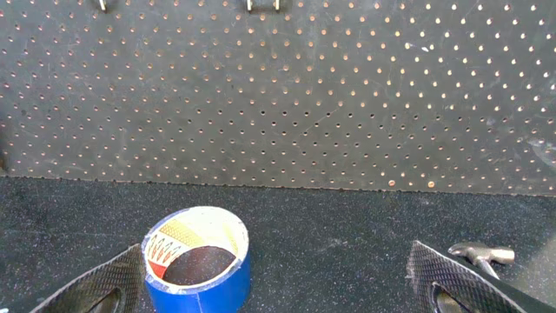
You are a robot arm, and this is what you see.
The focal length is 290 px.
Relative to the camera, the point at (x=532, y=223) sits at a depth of 326 mm.
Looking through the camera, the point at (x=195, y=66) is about 318 mm away.
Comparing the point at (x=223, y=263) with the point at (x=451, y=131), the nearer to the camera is the point at (x=223, y=263).
